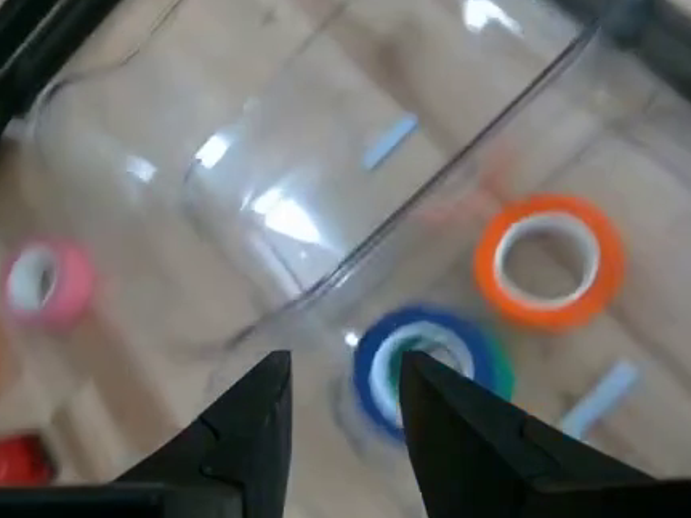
1. How far away from the viewer does the blue roll seen at (424,327) sit?
From where the picture was taken, the blue roll seen at (424,327) is about 8.9 in away.
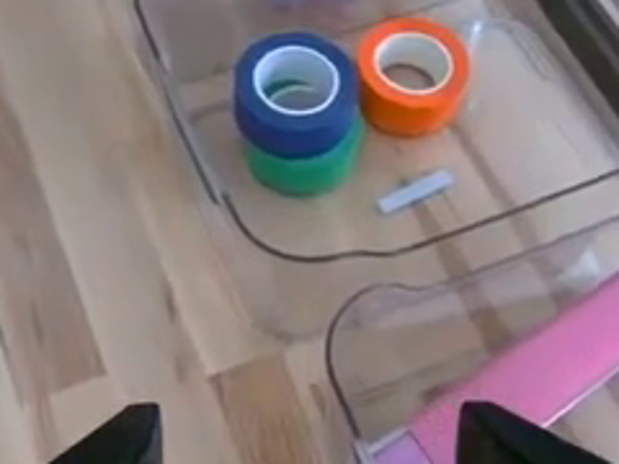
2. How far away from the viewer does the blue roll seen at (292,68) sit?
From where the picture was taken, the blue roll seen at (292,68) is about 16.8 in away.
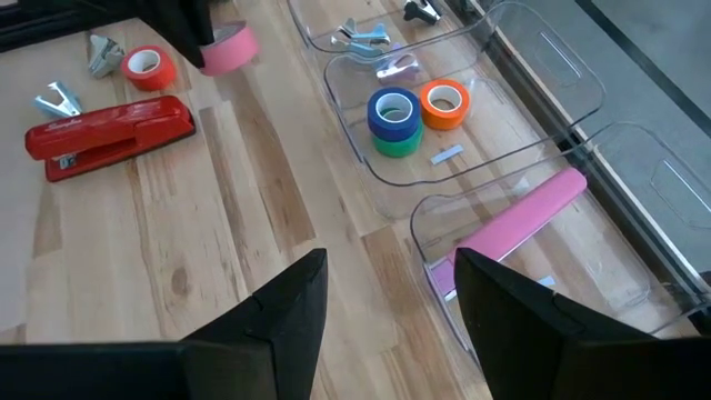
3. How far away from the viewer does the blue roll sit?
From where the picture was taken, the blue roll is about 16.0 in away.
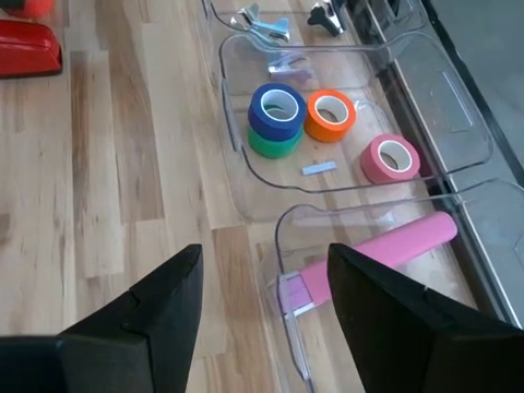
4. How far away from the viewer does the blue roll sit?
From where the picture was taken, the blue roll is about 15.8 in away.
